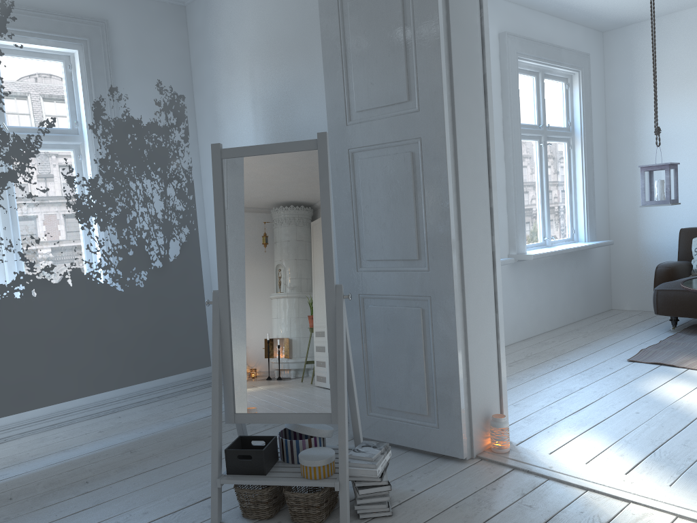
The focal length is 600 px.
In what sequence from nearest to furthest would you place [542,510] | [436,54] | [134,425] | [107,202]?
[542,510], [436,54], [107,202], [134,425]

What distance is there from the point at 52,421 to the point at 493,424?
2.66m

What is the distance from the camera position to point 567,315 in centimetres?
568

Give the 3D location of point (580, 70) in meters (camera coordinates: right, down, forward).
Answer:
(2.18, -1.89, 5.65)

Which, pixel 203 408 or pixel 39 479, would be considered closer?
pixel 39 479

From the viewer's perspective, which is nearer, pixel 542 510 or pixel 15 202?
pixel 542 510

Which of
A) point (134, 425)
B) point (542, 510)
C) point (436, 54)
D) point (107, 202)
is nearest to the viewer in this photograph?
point (542, 510)

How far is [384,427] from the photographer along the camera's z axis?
302 cm

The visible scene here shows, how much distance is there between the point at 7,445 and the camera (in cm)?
347

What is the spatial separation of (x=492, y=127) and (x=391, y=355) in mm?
1190

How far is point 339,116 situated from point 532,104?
300 centimetres

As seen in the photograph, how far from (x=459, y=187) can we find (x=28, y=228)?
2691 millimetres

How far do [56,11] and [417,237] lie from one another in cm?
270

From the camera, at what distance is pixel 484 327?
2.85 meters

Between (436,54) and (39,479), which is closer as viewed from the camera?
(436,54)

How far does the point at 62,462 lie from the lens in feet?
10.3

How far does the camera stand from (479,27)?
280 cm

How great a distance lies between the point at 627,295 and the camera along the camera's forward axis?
6181 mm

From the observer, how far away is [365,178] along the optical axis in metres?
2.92

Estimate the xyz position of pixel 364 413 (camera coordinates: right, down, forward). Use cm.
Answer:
(8, 72, 309)

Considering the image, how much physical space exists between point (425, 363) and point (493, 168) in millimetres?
977

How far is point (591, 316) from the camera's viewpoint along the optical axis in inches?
236

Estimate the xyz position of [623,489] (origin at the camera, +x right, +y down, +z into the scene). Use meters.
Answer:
(1.08, 0.85, 2.37)
